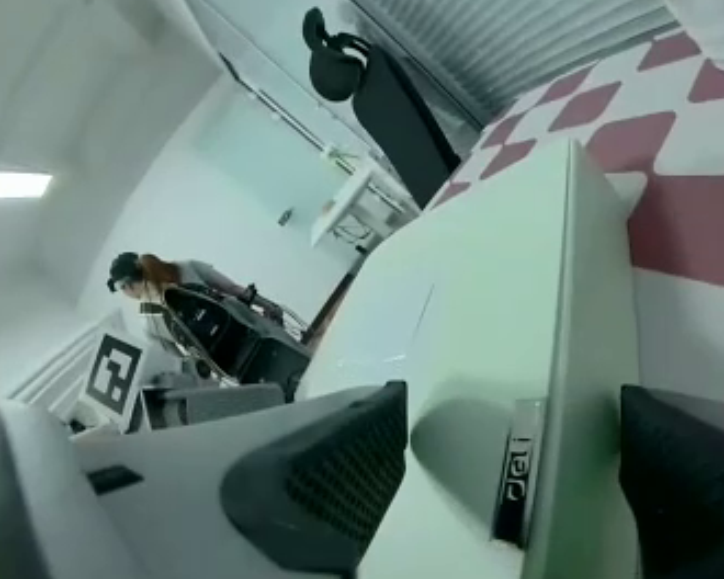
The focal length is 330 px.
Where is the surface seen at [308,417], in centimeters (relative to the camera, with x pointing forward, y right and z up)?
(8.0, -1.3, -2.9)

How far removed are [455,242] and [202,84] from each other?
4094mm

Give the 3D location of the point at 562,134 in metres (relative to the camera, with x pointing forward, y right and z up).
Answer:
(0.260, 0.189, 0.152)

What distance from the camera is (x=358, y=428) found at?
82mm

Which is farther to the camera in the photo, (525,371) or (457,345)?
(457,345)

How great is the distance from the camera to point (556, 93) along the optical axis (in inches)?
13.02

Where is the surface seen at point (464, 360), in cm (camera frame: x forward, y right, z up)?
(11.0, 3.3, -2.5)

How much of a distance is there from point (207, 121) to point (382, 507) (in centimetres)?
403.5

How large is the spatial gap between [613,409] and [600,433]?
0.48 inches

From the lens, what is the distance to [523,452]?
0.07 m

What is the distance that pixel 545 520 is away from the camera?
6.2cm

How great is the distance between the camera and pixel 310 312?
3.96 meters

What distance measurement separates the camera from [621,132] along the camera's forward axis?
0.18 meters

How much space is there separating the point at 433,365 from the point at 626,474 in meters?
0.07

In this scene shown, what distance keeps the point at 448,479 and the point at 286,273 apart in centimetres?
382.9

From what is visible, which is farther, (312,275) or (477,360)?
(312,275)

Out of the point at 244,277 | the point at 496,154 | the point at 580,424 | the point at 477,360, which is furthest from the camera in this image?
the point at 244,277

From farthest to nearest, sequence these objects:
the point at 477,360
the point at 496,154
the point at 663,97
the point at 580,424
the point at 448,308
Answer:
the point at 496,154 → the point at 663,97 → the point at 448,308 → the point at 477,360 → the point at 580,424

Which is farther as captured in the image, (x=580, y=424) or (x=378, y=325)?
(x=378, y=325)

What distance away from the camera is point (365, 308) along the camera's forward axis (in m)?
0.19

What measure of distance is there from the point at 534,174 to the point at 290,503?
0.442 ft

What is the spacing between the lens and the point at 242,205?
3.59 meters

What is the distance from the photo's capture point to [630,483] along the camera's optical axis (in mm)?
65
